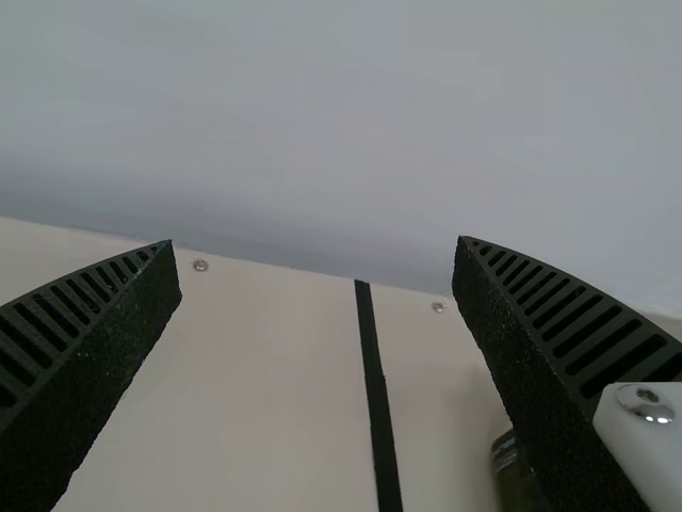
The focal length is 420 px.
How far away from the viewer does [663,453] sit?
53 mm

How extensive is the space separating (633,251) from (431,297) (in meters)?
0.282

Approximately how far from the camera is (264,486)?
286mm

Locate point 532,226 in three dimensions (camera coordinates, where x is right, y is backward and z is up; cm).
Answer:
(22.6, -49.4, 3.4)

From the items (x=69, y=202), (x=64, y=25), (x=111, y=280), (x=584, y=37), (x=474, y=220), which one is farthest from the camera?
(x=474, y=220)

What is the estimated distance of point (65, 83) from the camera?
1.141 ft

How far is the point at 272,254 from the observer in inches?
19.06

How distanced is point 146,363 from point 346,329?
0.177 meters

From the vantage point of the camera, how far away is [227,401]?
12.59 inches

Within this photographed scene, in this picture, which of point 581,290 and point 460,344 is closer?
point 581,290

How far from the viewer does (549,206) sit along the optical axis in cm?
47.5

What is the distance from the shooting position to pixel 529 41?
35.2cm

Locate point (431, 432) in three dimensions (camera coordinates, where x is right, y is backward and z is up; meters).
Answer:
(0.076, -0.353, -0.150)

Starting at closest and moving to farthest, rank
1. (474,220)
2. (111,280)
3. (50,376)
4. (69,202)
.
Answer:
(50,376) → (111,280) → (69,202) → (474,220)

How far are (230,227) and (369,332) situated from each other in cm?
18.6

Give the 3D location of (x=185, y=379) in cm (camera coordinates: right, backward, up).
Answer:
(-12.1, -32.2, -9.6)

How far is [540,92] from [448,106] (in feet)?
0.283

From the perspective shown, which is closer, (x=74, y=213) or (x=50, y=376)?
(x=50, y=376)

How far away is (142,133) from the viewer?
0.381 meters

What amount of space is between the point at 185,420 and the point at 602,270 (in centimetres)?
53.2

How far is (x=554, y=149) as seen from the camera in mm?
426

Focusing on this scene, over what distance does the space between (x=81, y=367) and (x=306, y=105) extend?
0.338 m
